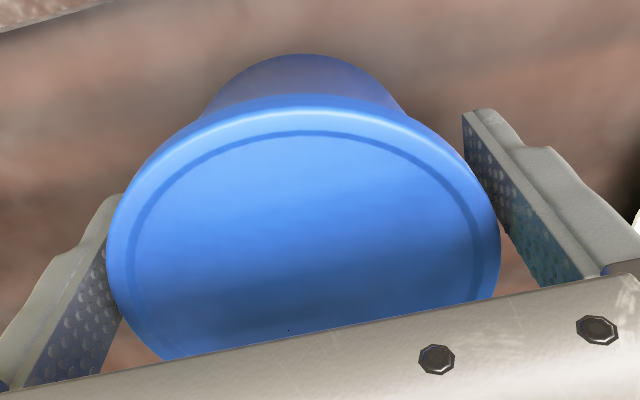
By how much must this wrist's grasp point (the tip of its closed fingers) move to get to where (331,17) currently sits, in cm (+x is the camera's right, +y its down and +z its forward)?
(1.1, -5.5, 0.1)

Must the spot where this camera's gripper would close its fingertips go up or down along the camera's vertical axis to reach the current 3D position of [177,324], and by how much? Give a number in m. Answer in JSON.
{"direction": "down", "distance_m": 0.043}

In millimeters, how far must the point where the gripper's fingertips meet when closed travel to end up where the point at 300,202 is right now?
47

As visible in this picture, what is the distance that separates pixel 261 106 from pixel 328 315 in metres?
0.065

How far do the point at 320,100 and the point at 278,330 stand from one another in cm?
7.1

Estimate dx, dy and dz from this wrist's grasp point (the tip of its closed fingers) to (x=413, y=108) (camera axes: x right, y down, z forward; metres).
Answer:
(0.043, -0.028, 0.021)

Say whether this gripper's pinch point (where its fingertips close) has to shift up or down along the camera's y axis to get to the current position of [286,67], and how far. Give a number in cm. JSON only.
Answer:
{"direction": "up", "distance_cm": 3.4}

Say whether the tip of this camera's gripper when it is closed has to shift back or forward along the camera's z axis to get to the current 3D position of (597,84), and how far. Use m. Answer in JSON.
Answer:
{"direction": "forward", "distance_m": 0.019}

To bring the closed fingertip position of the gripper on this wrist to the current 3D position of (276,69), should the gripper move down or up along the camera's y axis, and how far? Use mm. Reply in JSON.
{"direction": "up", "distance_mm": 33}

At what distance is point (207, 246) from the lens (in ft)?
0.376

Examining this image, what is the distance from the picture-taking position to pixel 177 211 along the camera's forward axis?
10.8 cm

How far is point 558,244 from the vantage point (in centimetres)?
9.0

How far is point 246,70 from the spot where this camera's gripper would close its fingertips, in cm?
4.1

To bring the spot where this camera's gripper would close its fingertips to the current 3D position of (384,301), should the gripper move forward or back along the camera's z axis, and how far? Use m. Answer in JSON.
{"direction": "back", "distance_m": 0.026}

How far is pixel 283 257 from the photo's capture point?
11.8 cm

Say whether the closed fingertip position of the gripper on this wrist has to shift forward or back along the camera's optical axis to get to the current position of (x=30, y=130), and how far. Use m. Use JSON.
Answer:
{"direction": "forward", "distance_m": 0.020}

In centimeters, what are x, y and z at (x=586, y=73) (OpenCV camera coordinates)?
(10.0, -4.7, 17.0)

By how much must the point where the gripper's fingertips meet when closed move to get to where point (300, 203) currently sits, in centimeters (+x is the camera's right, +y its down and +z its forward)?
(0.3, 0.8, -4.6)

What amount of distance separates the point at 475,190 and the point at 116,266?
90mm

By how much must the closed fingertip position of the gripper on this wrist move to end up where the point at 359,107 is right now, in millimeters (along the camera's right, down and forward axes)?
(16, -12, -57)
